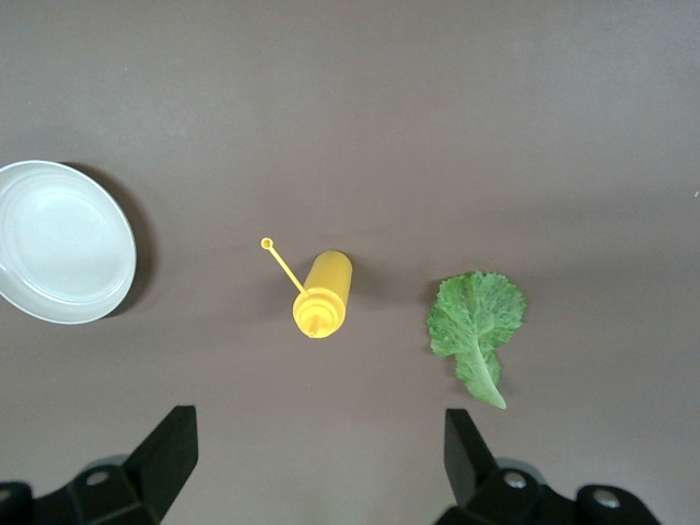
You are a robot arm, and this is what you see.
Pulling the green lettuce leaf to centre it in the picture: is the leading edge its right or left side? left
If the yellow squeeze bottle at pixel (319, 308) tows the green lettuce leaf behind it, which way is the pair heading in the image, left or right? left
